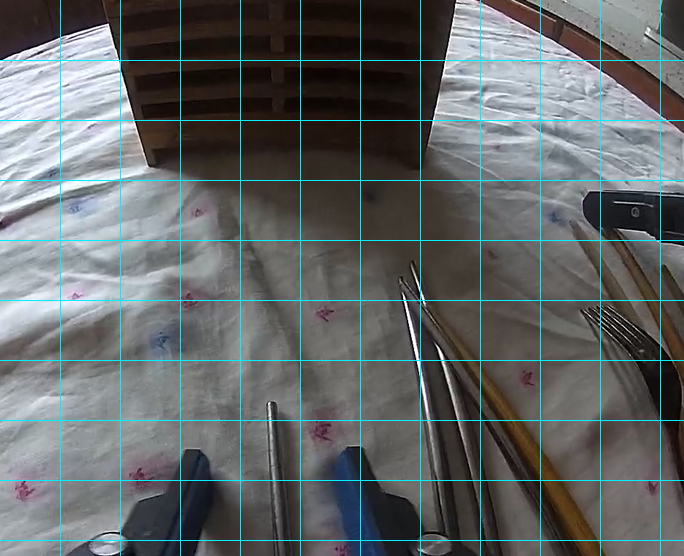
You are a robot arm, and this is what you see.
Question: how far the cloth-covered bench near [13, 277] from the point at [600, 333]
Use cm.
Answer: about 24.6 cm

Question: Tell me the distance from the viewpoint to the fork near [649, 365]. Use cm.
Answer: about 14.4 cm

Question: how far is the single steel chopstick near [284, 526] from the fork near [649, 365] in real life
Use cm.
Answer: about 14.6 cm

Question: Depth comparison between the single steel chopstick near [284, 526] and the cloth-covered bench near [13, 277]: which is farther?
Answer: the cloth-covered bench

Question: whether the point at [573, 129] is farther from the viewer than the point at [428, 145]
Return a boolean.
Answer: true

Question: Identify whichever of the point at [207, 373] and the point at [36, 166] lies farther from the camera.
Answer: the point at [36, 166]

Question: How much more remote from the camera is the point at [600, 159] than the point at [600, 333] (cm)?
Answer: about 10.0 cm

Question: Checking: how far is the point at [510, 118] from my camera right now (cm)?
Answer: about 27.9 cm

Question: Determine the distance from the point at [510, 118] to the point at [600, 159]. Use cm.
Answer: about 6.8 cm

